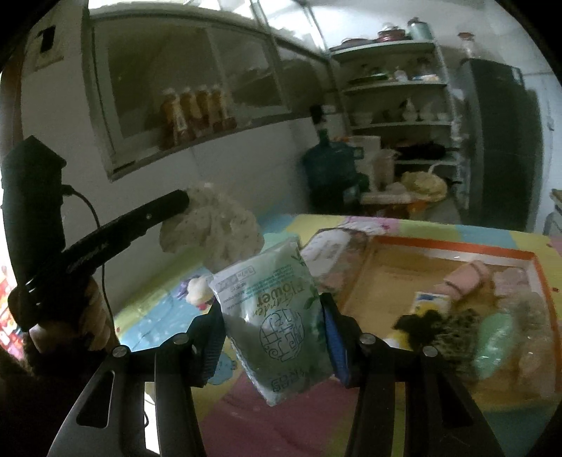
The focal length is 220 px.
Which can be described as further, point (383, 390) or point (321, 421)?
point (321, 421)

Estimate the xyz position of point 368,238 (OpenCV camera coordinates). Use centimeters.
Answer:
(13.6, -0.2, 30.1)

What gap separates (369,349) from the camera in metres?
0.066

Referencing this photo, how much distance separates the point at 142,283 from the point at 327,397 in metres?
0.496

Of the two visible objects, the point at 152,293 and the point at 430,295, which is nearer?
the point at 430,295

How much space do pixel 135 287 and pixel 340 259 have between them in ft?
1.584

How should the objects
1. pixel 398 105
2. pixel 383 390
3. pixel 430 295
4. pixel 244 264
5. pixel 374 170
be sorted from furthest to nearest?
1. pixel 398 105
2. pixel 374 170
3. pixel 430 295
4. pixel 244 264
5. pixel 383 390

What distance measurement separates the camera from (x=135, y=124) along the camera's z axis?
1.493 ft

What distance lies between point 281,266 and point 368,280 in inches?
8.74

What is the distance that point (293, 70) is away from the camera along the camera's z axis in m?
1.162

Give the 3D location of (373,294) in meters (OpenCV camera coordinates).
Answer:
(0.127, 0.071, 0.256)

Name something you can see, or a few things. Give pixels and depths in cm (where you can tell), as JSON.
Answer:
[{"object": "pink roll", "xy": [467, 277]}, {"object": "pale green tissue pack", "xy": [277, 316], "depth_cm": 9.5}, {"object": "shallow cardboard tray", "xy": [456, 246], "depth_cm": 23.6}]

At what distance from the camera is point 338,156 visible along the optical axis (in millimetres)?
939

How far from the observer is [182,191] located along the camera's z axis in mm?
168

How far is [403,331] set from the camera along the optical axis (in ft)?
0.540

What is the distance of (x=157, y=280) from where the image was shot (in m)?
0.467

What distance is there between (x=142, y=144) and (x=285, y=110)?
0.895 m

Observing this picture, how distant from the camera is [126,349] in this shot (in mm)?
62
